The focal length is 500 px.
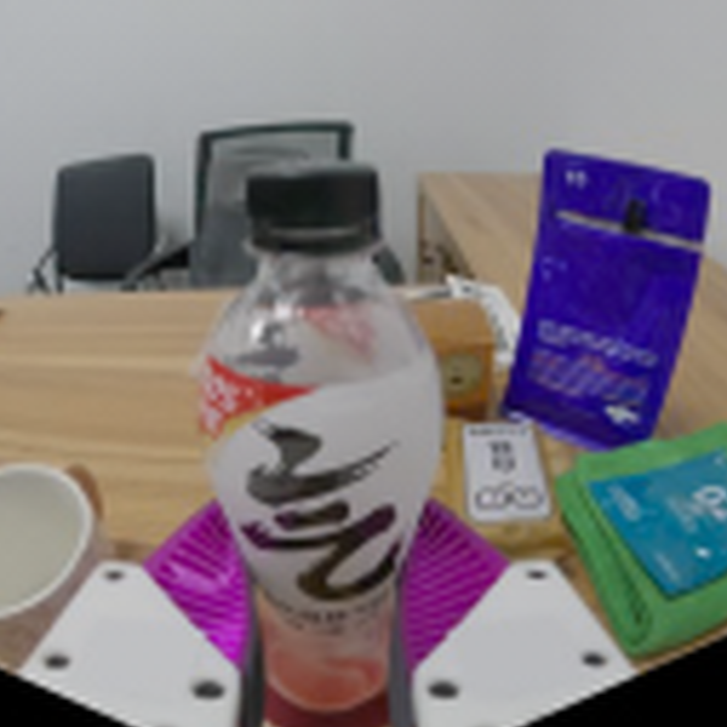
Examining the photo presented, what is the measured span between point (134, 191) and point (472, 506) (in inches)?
55.08

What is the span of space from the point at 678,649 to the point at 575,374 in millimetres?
209

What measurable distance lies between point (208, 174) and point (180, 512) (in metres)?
1.02

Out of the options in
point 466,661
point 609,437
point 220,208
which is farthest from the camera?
point 220,208

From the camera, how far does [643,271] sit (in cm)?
28.8

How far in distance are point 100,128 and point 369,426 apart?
5.826ft

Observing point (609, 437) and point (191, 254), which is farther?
point (191, 254)

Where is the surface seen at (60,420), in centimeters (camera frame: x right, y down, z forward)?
(-25.9, 5.6, 37.4)

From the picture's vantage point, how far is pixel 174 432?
0.37 meters

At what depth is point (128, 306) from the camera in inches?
23.32

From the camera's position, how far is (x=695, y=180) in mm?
244

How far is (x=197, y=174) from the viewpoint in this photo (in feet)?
3.92

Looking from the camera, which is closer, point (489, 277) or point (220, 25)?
point (489, 277)

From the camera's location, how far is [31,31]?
46.58 inches

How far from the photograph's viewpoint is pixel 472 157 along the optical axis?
4.908ft

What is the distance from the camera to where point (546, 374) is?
348mm

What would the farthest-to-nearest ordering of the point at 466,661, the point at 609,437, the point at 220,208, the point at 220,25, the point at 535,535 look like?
the point at 220,25
the point at 220,208
the point at 609,437
the point at 535,535
the point at 466,661

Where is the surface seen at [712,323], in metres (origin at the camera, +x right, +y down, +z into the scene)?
(0.435, -0.035, 0.506)

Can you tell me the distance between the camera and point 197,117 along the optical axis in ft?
4.62

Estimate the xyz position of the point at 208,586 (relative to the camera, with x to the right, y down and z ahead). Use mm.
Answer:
(-32, 50, 98)

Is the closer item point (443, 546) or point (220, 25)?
point (443, 546)

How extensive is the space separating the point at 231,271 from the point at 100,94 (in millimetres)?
928
